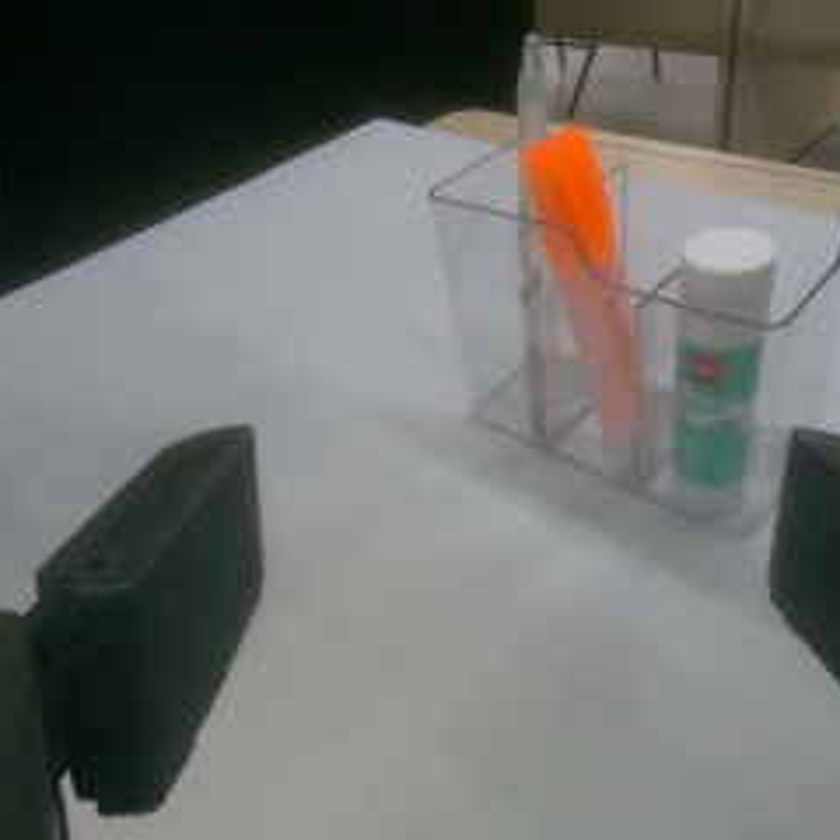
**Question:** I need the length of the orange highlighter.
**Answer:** 101 mm

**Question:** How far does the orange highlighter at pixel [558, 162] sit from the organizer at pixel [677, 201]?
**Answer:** 57 mm

